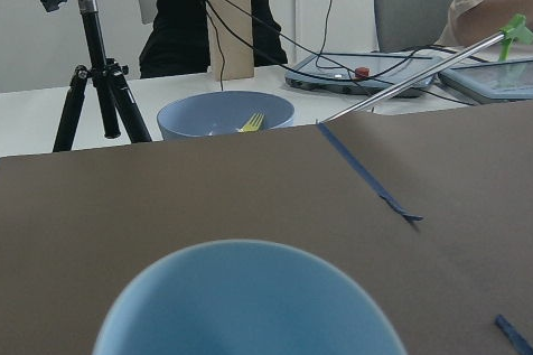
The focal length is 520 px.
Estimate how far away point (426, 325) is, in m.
0.33
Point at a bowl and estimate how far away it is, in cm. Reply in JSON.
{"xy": [209, 113], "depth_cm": 81.2}
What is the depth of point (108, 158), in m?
0.60
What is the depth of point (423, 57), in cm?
114.3
